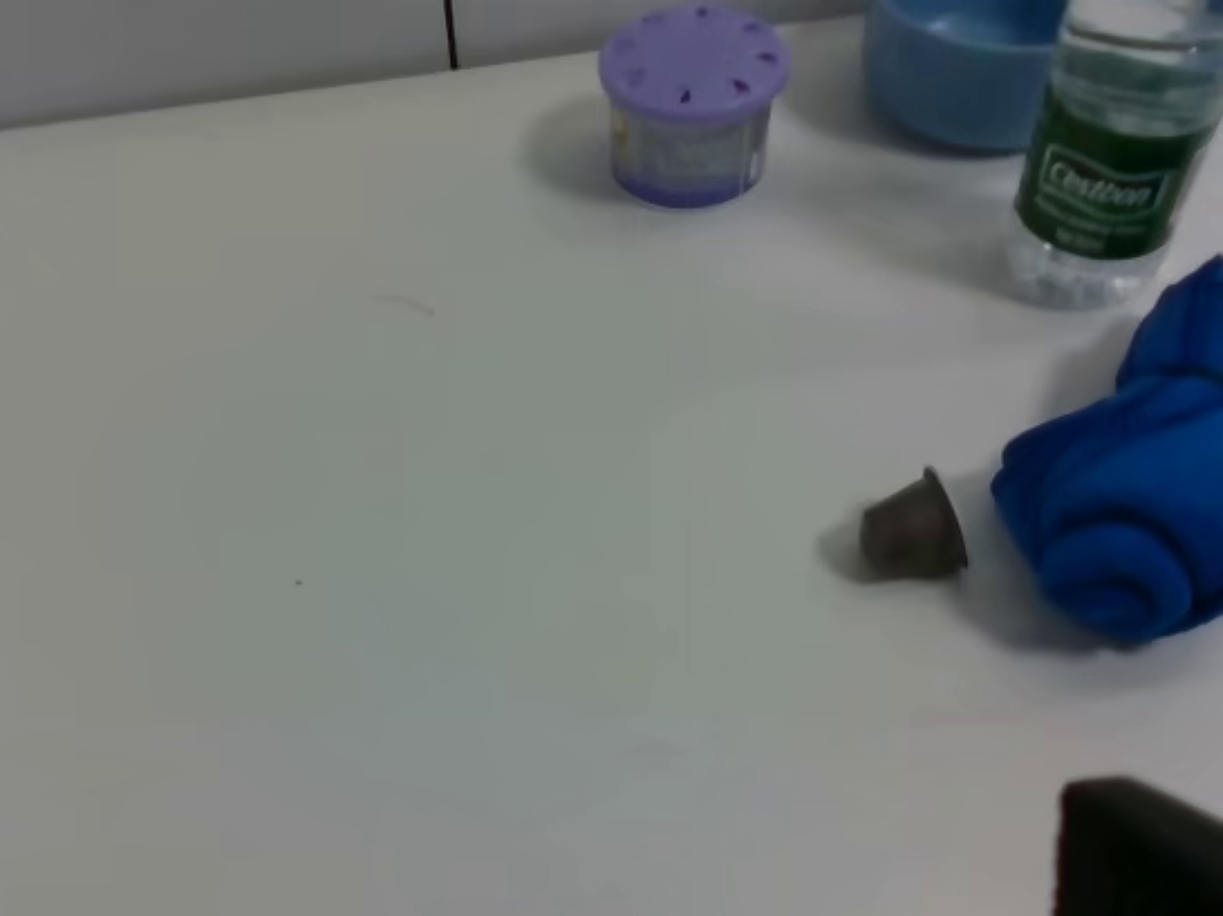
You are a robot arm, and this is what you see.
[request] In the actual world, the cloth at x=1123, y=505 is how far from the capsule at x=915, y=529, in cm? Digits only.
[reply] 6.1
[request] What width must the gripper clear to close on the capsule, in cm? Digits only.
[reply] 3.3
[request] depth from camera for the cloth
Answer in cm. Digits only.
[reply] 40.4
